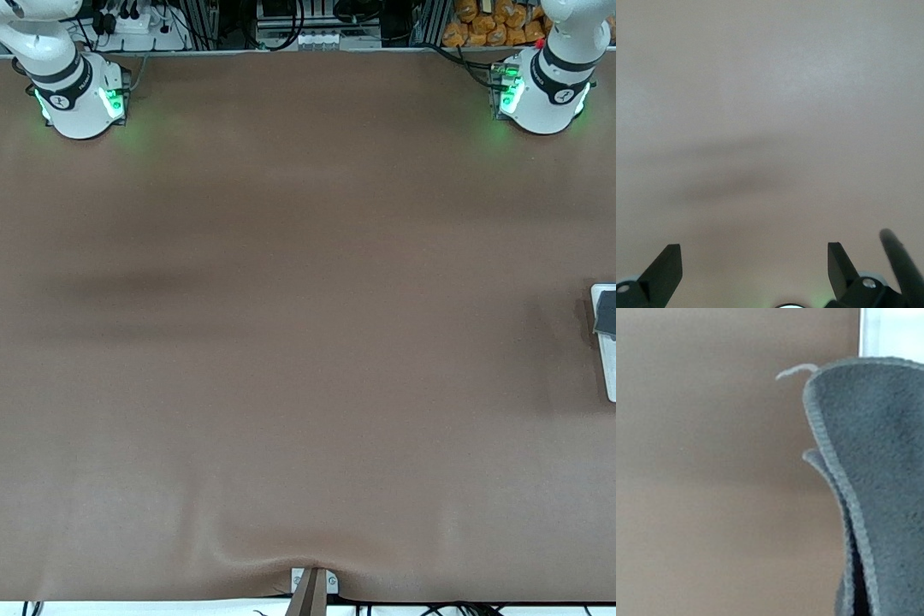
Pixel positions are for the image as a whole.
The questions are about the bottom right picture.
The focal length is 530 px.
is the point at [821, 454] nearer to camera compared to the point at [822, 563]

Yep.

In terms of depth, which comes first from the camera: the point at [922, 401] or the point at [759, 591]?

point at [922, 401]

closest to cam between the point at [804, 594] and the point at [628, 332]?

point at [628, 332]

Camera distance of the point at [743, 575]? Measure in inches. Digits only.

18.1

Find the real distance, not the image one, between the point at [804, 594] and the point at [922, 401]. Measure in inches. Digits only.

12.3

